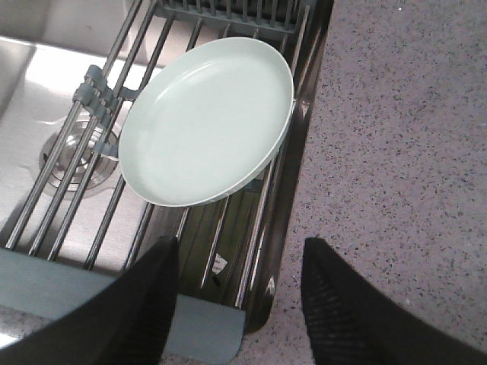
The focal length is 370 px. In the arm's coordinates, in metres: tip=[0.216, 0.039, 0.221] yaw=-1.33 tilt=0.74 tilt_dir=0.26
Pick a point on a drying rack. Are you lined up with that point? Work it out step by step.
Drying rack: at (198, 334)
Where the gripper would land if it went straight down: (242, 292)
Gap right in the image ≈ -0.026 m
Gap up in the image ≈ -0.027 m
Image right, in the arm's axes = (cos(yaw), sin(yaw)) = (cos(-1.33), sin(-1.33)) = (0.238, -0.971)
Image up, in the arm's axes = (-sin(yaw), cos(yaw)) = (0.971, 0.238)
Move = gap right * image right + gap up * image up = -0.026 * (0.238, -0.971) + (-0.027) * (0.971, 0.238) = (-0.032, 0.019) m
Target = tip + move = (0.216, 0.039) + (-0.032, 0.019) = (0.184, 0.058) m
Distance to move = sqrt((-0.032)^2 + 0.019^2) = 0.037 m
Lined up (within 0.02 m)? 0.037 >= 0.02, so no
